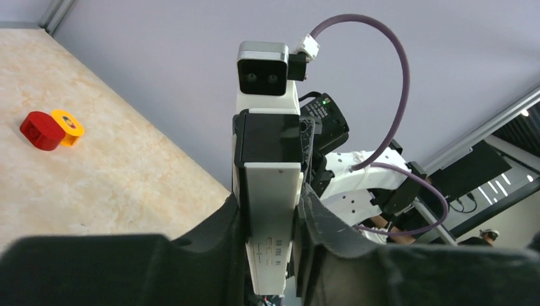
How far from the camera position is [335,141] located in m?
0.336

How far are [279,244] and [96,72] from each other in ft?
2.824

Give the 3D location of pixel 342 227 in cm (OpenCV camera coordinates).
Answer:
(2.2, 2.4, 8.7)

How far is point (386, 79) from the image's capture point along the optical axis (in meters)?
0.755

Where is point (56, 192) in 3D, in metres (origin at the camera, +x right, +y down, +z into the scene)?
(-0.347, 0.063, 0.434)

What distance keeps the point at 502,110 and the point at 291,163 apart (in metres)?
0.948

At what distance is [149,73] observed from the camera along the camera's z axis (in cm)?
76.9

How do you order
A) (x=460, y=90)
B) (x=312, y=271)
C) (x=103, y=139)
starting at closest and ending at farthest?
(x=312, y=271), (x=103, y=139), (x=460, y=90)

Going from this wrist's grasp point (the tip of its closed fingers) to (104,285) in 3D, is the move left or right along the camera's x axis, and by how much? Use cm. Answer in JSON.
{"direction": "left", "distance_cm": 1.9}

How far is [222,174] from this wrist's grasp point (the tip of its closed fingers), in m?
0.753

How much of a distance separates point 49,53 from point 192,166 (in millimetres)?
423

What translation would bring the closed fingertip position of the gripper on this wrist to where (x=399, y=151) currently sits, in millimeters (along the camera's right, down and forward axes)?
(228, -22, 350)

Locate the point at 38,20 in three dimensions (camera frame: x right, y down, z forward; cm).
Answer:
(-59.8, -33.5, 69.0)

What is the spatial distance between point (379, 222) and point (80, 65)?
0.807 m

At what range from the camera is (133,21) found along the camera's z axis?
28.28 inches

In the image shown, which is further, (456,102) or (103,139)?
(456,102)

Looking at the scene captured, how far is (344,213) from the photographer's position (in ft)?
1.831

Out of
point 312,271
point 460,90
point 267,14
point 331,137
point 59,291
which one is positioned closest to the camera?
point 59,291

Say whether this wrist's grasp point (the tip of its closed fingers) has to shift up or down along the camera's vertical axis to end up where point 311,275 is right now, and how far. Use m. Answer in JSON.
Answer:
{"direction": "down", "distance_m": 0.019}

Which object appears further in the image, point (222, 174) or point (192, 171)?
point (222, 174)

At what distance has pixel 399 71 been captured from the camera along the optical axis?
745 millimetres

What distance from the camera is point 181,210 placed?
623 mm

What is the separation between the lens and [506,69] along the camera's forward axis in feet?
2.412

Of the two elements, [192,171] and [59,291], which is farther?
[192,171]

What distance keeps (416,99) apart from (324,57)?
291 millimetres

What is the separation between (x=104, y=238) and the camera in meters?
0.034

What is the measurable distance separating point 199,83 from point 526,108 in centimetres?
91.3
